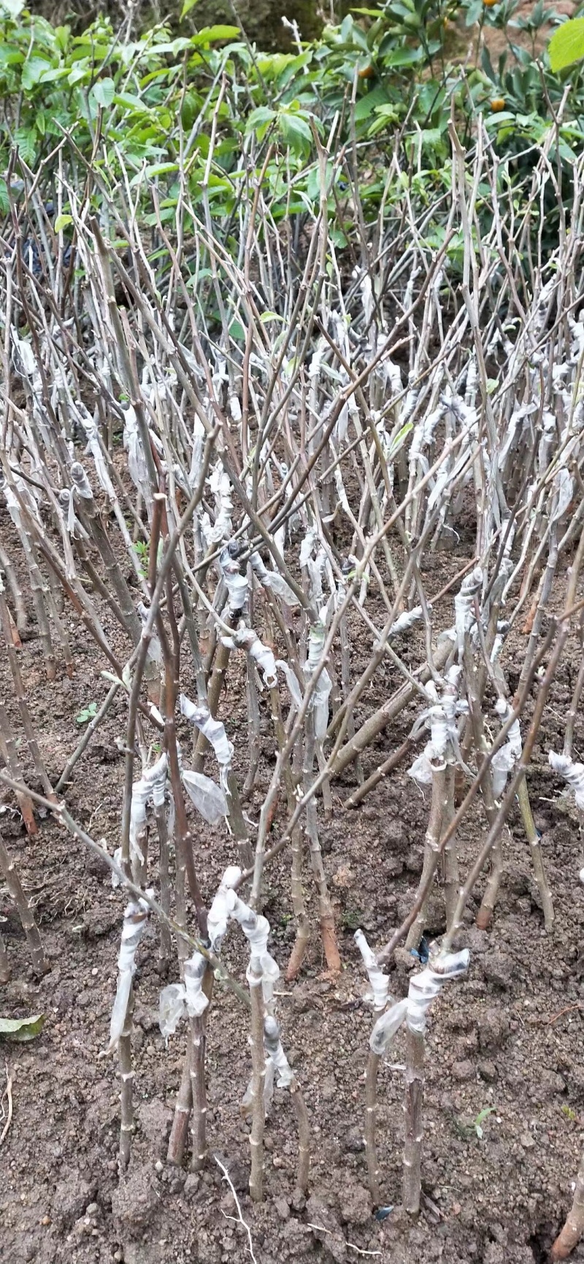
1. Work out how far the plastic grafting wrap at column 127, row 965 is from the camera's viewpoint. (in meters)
From the viewpoint of this photo, the plastic grafting wrap at column 127, row 965 is 0.653m away.
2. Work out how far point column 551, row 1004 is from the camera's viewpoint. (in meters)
From the viewpoint of this photo, point column 551, row 1004 is 0.894m away.
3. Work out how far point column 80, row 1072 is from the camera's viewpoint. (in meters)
From the viewpoint of this photo, point column 80, row 1072 is 0.837m away.
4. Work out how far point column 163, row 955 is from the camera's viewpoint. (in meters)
From the viewpoint of this photo, point column 163, row 955 is 0.899m away.
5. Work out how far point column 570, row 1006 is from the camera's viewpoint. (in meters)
From the viewpoint of this photo, point column 570, row 1006 is 0.889m away.
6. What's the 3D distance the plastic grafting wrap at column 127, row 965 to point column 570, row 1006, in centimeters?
Measured in 3D, the distance from the plastic grafting wrap at column 127, row 965 to point column 570, row 1006 is 41.7cm.
